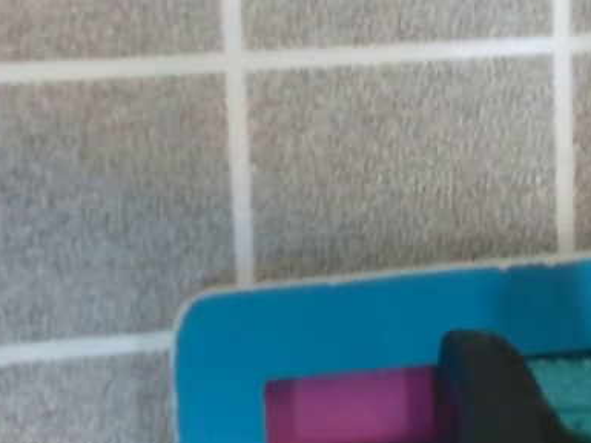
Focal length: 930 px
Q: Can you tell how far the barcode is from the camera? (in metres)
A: I can't answer that: there isn't a barcode in the photo.
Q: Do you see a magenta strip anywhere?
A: Yes.
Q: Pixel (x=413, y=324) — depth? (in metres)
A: 0.129 meters, roughly.
